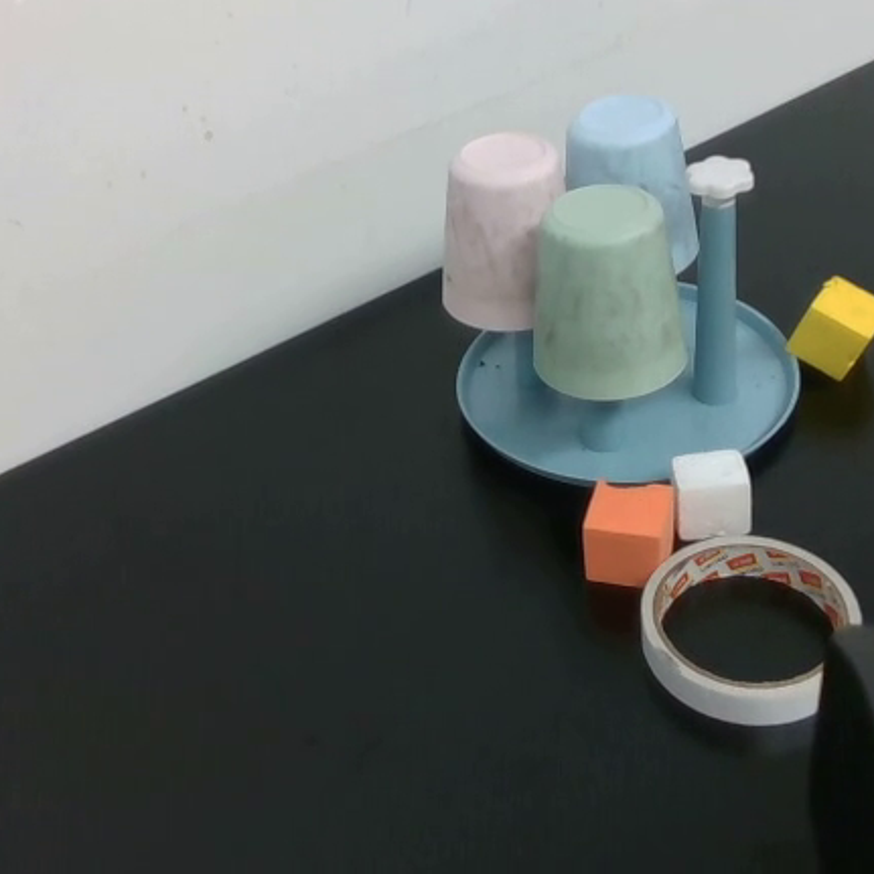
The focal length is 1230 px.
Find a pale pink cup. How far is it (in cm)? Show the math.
Position in the image: (507, 175)
Edges: (491, 330), (511, 132)
Size in pixels = √((511 − 491)² + (330 − 132)²) = 199 px
Actual size ≈ 10.8 cm
Distance = focal length × actual size ÷ size in pixels = 1230 × 10.8 ÷ 199 = 66.8 cm
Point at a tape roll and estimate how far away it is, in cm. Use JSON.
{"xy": [747, 702], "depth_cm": 51.9}
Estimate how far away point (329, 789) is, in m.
0.509
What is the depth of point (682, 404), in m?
0.699
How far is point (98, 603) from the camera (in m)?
0.610
